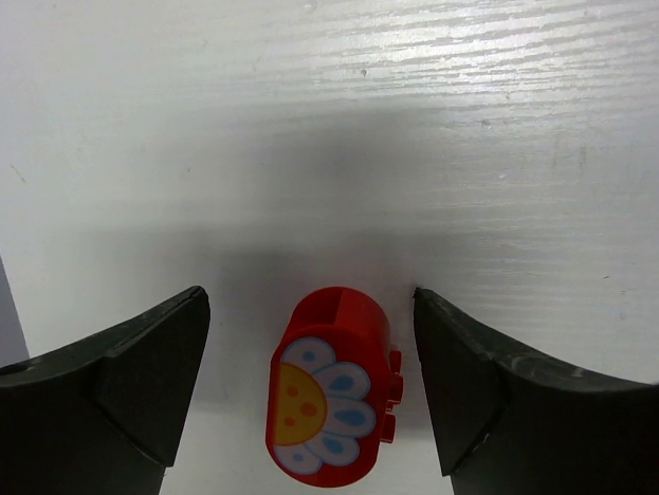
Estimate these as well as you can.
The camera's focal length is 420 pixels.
How far is the fine straight grain located at (417, 99) from me, looking through this camera? (Unit: centimeters)
13.3 centimeters.

Between point (550, 37) and point (554, 307), which is further from where the shot was taken?
Point (554, 307).

At what distance from the camera does point (652, 32) appear? (Unit: centimeters)
12.0 centimeters.

the depth at point (226, 424)? (Unit: centimeters)
18.2 centimeters.

Give the depth of point (273, 292) relative to the camera. (Unit: centimeters)
16.0 centimeters.

